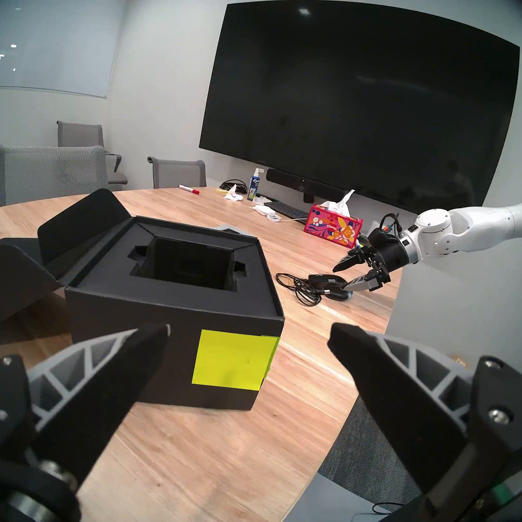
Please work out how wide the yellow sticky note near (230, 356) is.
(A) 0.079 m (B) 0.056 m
A
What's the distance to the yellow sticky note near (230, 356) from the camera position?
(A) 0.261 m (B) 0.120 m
A
